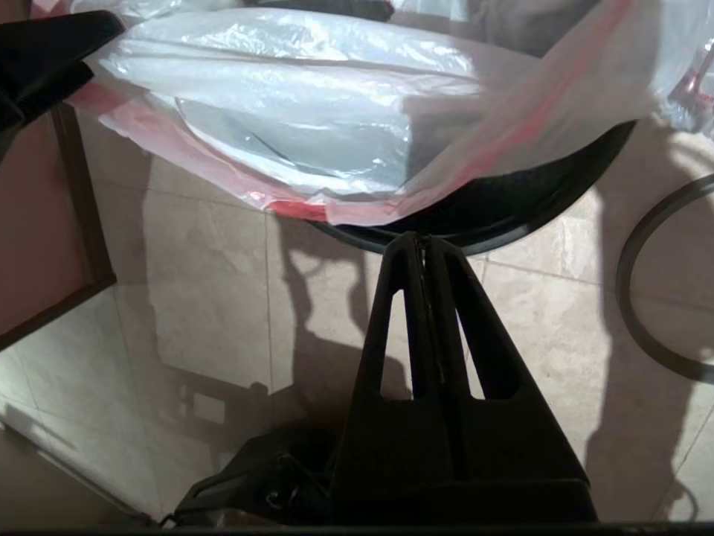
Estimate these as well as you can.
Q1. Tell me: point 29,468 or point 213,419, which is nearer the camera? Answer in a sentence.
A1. Out of point 29,468 and point 213,419, closest to the camera is point 213,419.

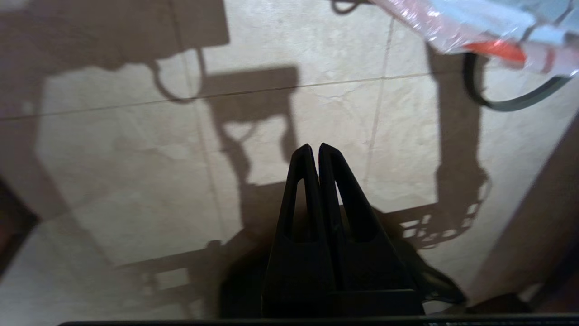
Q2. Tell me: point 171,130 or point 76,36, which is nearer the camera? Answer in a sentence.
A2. Out of point 171,130 and point 76,36, closest to the camera is point 76,36.

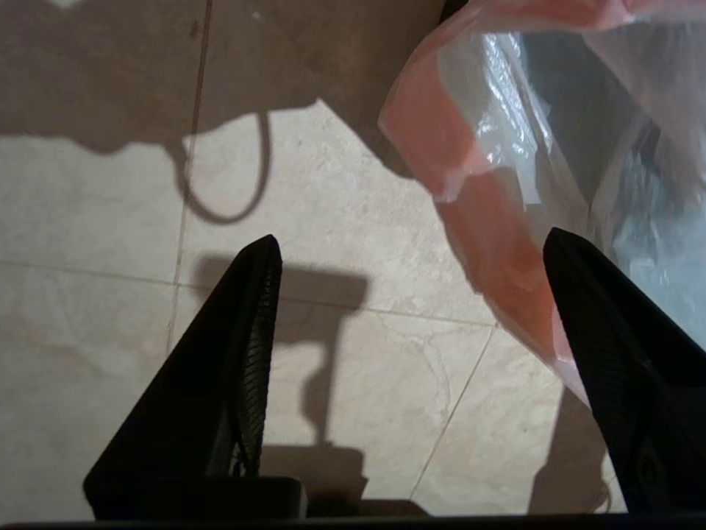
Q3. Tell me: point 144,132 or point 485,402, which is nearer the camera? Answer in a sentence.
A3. Out of point 144,132 and point 485,402, closest to the camera is point 144,132.

